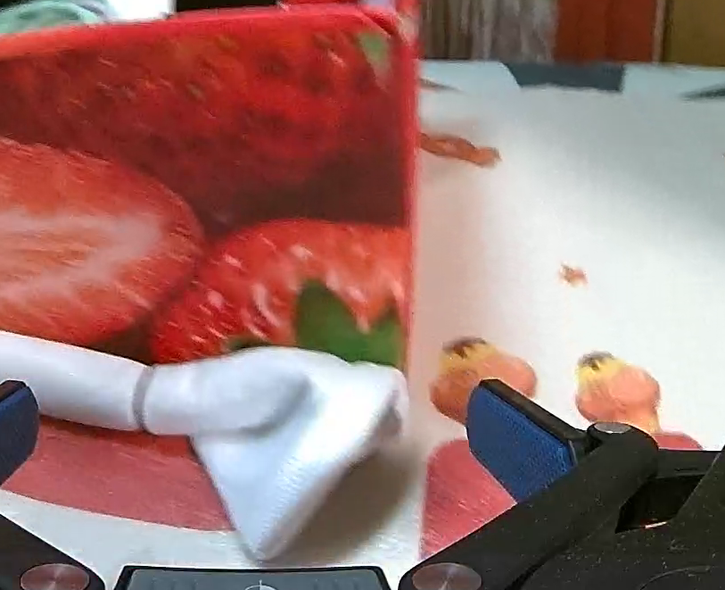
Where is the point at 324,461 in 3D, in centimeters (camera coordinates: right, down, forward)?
(-0.9, 4.3, 16.9)

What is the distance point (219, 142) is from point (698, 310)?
0.663 ft

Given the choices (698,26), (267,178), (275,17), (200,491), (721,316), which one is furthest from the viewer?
(698,26)

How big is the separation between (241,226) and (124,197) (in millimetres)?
35

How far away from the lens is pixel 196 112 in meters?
0.163

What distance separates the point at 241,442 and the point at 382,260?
0.067 metres

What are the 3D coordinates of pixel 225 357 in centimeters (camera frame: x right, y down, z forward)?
(-4.1, 1.9, 19.8)

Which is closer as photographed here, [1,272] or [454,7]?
[1,272]

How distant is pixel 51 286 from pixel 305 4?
0.232m

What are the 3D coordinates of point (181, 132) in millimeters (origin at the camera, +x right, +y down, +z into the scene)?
(-47, -42, 167)

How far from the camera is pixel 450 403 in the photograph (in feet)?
0.737

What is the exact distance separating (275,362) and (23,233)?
0.091 meters

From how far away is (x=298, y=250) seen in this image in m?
0.189

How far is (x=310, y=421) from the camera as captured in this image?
0.176 metres

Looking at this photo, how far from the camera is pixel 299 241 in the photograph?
0.614 feet

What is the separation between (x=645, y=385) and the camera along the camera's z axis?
0.733 ft

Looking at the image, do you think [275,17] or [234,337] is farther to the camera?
[234,337]

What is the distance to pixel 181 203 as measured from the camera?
7.14 inches

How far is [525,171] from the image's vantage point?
0.345 m

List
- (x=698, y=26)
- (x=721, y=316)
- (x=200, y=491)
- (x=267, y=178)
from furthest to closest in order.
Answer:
(x=698, y=26), (x=721, y=316), (x=200, y=491), (x=267, y=178)

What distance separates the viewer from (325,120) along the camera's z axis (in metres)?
0.162

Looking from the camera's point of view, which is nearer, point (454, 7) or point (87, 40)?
point (87, 40)

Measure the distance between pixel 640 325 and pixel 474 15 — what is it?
1.429 feet
